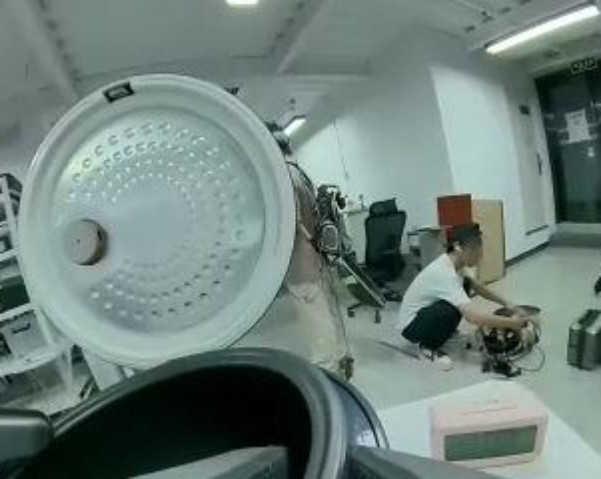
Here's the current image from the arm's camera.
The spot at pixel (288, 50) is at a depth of 109.6 in.
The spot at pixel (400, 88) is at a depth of 125.4 in.
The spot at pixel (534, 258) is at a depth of 128.9 in.
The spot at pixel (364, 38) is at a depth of 118.1 in.
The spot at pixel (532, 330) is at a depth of 61.4 in.
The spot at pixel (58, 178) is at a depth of 9.9 in.
